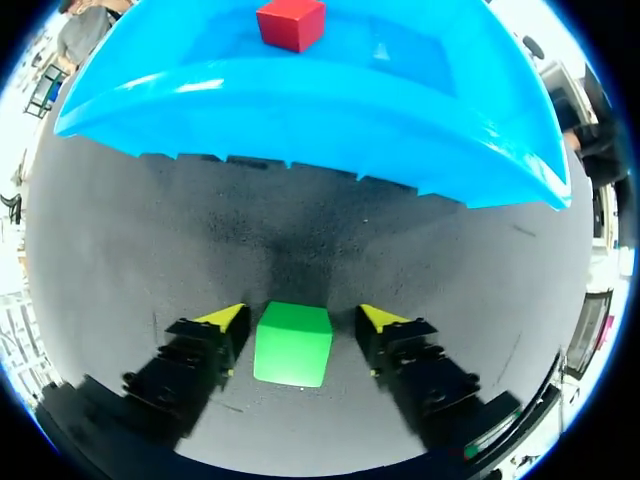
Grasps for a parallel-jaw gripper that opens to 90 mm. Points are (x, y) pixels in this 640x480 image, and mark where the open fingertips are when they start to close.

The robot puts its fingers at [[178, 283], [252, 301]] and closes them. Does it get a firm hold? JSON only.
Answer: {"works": false, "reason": "misses"}

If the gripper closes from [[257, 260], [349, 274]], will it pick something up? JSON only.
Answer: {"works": false, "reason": "misses"}

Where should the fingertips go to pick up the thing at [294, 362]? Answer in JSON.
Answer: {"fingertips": [[243, 327], [346, 340]]}

